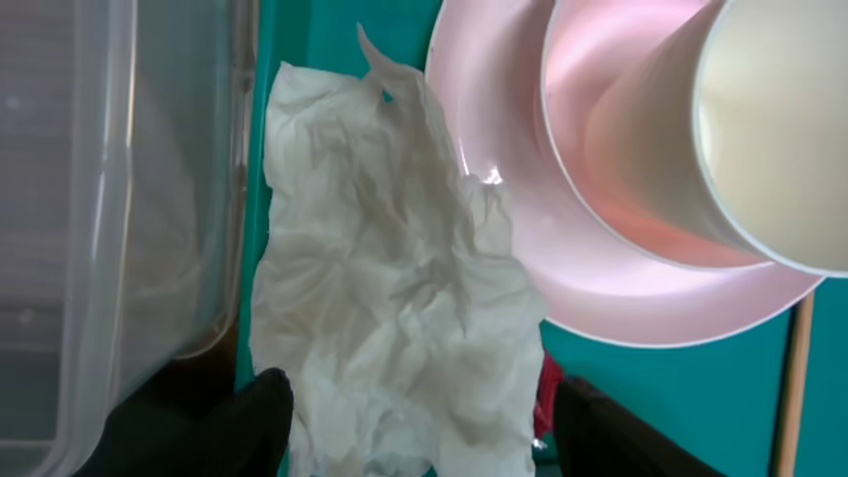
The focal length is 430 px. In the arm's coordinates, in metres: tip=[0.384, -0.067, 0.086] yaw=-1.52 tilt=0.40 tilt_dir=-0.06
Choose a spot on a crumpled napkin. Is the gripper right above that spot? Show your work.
Crumpled napkin: pixel (396, 265)
Going straight down, the gripper lands at: (416, 337)
Error right in the image ≈ -0.007 m
Error up in the image ≈ 0.023 m
Image right, in the arm's axes = (cos(yaw), sin(yaw)) = (cos(-1.52), sin(-1.52)) = (0.051, -0.999)
Image up, in the arm's axes = (-sin(yaw), cos(yaw)) = (0.999, 0.051)
Move = error right × image right + error up × image up = -0.007 × (0.051, -0.999) + 0.023 × (0.999, 0.051) = (0.023, 0.008) m
New position = tip + move = (0.384, -0.067) + (0.023, 0.008) = (0.407, -0.059) m
Distance to move = √(0.023² + 0.008²) = 0.024 m
Lined up (within 0.02 m)? 0.024 ≥ 0.02, so no
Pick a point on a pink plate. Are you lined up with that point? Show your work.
Pink plate: pixel (583, 272)
Going straight down, the gripper lands at: (416, 337)
Error right in the image ≈ 0.071 m
Error up in the image ≈ 0.016 m
Image right, in the arm's axes = (cos(yaw), sin(yaw)) = (cos(-1.52), sin(-1.52)) = (0.051, -0.999)
Image up, in the arm's axes = (-sin(yaw), cos(yaw)) = (0.999, 0.051)
Move = error right × image right + error up × image up = 0.071 × (0.051, -0.999) + 0.016 × (0.999, 0.051) = (0.020, -0.070) m
New position = tip + move = (0.384, -0.067) + (0.020, -0.070) = (0.404, -0.137) m
Distance to move = √(0.020² + (-0.070)²) = 0.073 m
Lined up (within 0.02 m)? 0.073 ≥ 0.02, so no
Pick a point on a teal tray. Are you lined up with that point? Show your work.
Teal tray: pixel (742, 411)
Going straight down, the gripper lands at: (416, 337)
Error right in the image ≈ 0.153 m
Error up in the image ≈ -0.050 m
Image right, in the arm's axes = (cos(yaw), sin(yaw)) = (cos(-1.52), sin(-1.52)) = (0.051, -0.999)
Image up, in the arm's axes = (-sin(yaw), cos(yaw)) = (0.999, 0.051)
Move = error right × image right + error up × image up = 0.153 × (0.051, -0.999) + (-0.050) × (0.999, 0.051) = (-0.042, -0.155) m
New position = tip + move = (0.384, -0.067) + (-0.042, -0.155) = (0.342, -0.222) m
Distance to move = √((-0.042)² + (-0.155)²) = 0.161 m
Lined up (within 0.02 m)? 0.161 ≥ 0.02, so no
